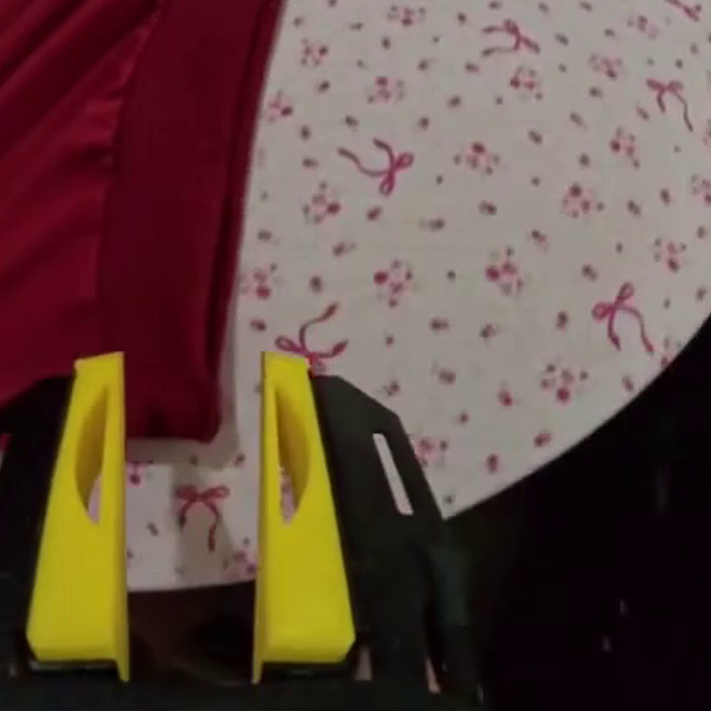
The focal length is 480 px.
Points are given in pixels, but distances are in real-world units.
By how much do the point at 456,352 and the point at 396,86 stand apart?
0.445 ft

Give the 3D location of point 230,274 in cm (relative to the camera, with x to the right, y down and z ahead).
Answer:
(-5.7, -3.8, 21.8)

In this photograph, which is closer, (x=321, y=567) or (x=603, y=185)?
(x=321, y=567)

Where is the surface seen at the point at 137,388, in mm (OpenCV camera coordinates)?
(-100, 15, 206)

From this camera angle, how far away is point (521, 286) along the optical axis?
216mm

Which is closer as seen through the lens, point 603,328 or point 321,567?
point 321,567

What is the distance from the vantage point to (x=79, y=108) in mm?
228

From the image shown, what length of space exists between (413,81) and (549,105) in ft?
0.23

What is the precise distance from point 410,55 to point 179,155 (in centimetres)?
13.4

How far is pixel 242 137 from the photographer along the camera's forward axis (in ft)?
0.74

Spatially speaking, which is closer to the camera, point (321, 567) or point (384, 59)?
point (321, 567)

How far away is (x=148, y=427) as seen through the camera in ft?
0.68

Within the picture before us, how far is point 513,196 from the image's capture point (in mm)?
221

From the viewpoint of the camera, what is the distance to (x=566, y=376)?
0.690ft

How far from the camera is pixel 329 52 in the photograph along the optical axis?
0.23 m

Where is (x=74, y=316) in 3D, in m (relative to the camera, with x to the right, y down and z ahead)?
(-0.142, -0.021, 0.215)

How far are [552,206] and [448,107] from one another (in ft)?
0.23

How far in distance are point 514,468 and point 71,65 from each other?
1.091 ft

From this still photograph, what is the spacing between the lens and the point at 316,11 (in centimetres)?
24.0

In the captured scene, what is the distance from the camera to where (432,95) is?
0.752ft

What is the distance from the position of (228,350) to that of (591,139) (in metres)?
0.21
